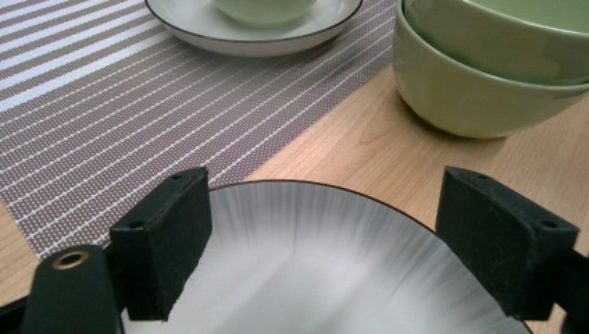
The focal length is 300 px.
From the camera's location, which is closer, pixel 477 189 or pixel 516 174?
pixel 477 189

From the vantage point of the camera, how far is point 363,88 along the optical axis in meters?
0.252

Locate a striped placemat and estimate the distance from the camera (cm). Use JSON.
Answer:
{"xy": [140, 105], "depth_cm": 22.5}

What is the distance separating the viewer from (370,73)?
263 mm

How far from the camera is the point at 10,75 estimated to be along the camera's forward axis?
0.678 ft

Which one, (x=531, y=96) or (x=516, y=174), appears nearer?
(x=531, y=96)

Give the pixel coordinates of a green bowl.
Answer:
[266,10]

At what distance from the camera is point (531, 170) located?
0.218m

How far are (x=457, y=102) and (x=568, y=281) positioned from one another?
0.481 feet

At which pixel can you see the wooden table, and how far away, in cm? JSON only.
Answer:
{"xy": [361, 148], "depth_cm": 21.7}

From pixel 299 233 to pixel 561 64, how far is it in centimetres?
15.4

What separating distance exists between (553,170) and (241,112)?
236mm

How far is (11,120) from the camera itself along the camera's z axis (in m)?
0.184

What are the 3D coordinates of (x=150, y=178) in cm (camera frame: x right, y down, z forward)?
(-8.9, 0.7, 18.6)

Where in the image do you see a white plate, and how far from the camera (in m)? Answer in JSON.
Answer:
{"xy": [306, 279], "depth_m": 0.147}

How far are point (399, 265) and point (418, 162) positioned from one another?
0.094 meters

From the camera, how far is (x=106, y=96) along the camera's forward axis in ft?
0.722

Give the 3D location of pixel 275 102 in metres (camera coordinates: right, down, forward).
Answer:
(-0.015, -0.051, 0.239)

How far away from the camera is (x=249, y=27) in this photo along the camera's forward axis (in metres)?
0.276

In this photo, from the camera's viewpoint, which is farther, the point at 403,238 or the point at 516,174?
the point at 516,174

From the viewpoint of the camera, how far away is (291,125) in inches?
8.92
